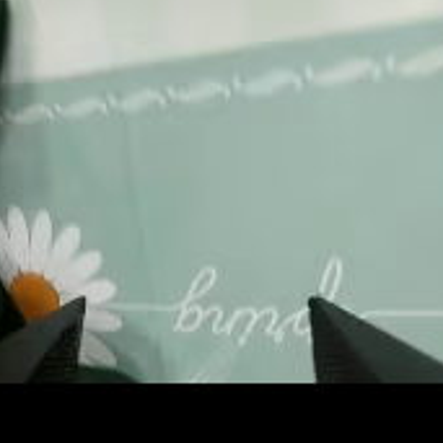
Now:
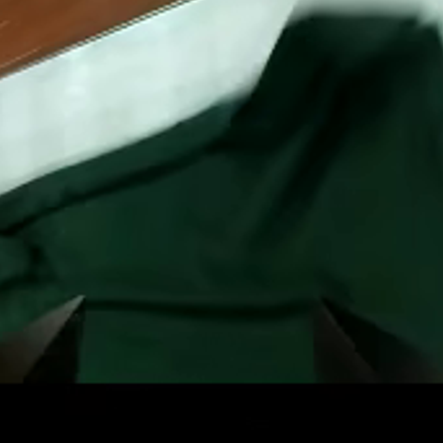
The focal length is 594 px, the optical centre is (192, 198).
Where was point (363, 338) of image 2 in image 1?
on the gripper
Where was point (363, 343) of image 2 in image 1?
on the gripper
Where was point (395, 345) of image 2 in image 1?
on the gripper
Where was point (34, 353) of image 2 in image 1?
on the gripper
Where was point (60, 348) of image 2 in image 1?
on the gripper
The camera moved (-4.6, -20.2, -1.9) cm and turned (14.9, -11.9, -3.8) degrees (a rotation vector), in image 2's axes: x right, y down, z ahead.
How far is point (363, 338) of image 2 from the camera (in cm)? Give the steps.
Same point in image 1: it moves with the camera, so can't triangulate
Estimated depth ≈ 15.9 cm
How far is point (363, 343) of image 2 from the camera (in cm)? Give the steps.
Same point in image 1: it moves with the camera, so can't triangulate
Estimated depth ≈ 15.6 cm
